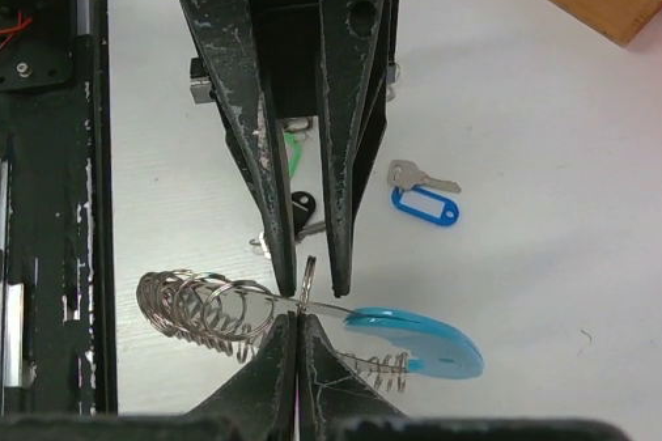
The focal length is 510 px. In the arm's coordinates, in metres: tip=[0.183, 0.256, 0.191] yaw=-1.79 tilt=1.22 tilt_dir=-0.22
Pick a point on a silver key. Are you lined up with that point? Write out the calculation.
Silver key: pixel (404, 176)
Spot straight below the gripper: (303, 388)
Offset right in the picture ≈ 0.073 m
Offset up in the picture ≈ 0.149 m
Picture right, in the arm's axes = (cos(yaw), sin(yaw)) = (cos(-1.79), sin(-1.79)) = (-0.217, -0.976)
Picture up, in the arm's axes = (-sin(yaw), cos(yaw)) = (0.976, -0.217)
Move = offset right × picture right + offset up × picture up = 0.073 × (-0.217, -0.976) + 0.149 × (0.976, -0.217) = (0.130, -0.104) m
Target = tip + move = (0.183, 0.256) + (0.130, -0.104) = (0.313, 0.152) m
Length of the move = √(0.130² + (-0.104)²) = 0.166 m
Lined up (within 0.02 m)? 0.166 ≥ 0.02, so no
